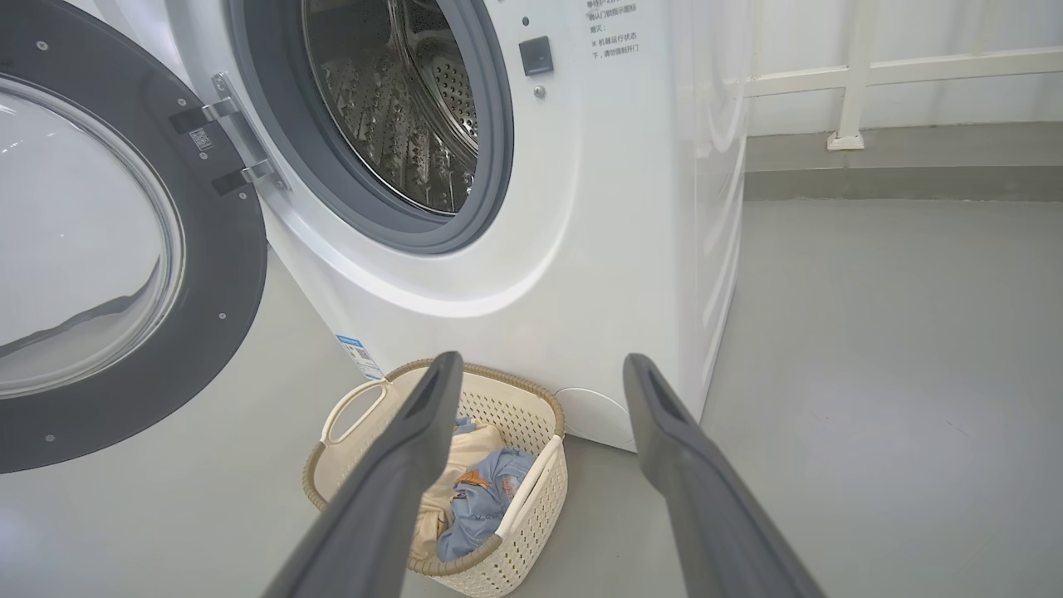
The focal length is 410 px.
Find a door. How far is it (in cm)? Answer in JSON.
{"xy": [224, 274], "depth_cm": 51.1}
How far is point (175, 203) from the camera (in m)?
0.45
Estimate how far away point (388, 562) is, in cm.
6.3
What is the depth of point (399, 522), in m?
0.07
